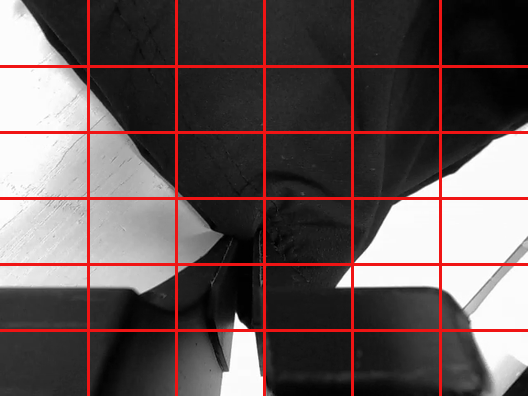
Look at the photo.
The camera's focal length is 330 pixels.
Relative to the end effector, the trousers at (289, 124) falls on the right.
